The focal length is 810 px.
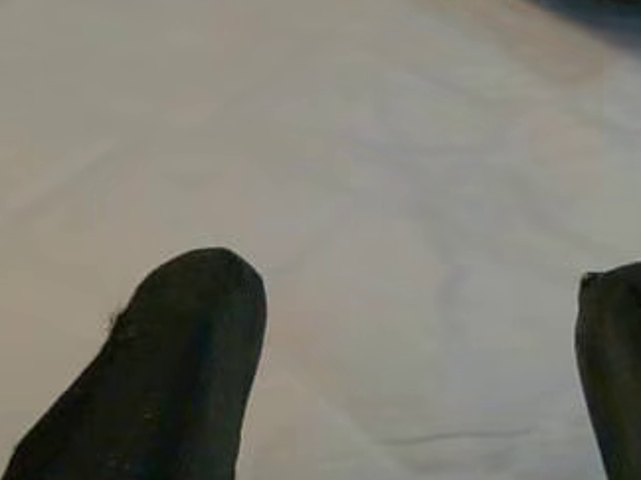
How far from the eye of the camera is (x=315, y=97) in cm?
43.0

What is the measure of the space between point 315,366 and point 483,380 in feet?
0.221

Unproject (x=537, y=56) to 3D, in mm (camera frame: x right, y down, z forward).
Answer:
(127, -108, 462)

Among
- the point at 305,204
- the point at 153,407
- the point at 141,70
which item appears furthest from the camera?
the point at 141,70

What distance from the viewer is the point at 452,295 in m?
0.339

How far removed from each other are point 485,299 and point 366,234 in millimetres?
61

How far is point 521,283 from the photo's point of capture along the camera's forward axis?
34.5 cm

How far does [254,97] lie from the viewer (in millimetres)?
429

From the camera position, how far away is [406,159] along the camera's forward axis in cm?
39.6

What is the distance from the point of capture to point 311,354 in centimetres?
31.8

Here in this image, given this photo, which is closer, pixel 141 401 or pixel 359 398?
pixel 141 401

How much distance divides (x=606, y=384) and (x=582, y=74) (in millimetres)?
395

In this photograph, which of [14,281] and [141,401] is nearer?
[141,401]

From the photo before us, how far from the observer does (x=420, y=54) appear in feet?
1.514

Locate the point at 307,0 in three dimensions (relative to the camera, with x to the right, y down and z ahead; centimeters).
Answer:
(-0.8, -15.1, 50.3)

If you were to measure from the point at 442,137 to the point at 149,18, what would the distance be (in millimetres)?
199

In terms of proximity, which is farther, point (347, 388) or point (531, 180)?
point (531, 180)

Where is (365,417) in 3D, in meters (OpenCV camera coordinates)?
(0.017, 0.068, 0.305)

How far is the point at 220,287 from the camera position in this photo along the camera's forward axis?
90 mm

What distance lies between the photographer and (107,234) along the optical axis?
357 mm

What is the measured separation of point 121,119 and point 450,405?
0.732 feet

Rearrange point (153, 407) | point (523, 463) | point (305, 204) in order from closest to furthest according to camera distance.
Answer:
1. point (153, 407)
2. point (523, 463)
3. point (305, 204)
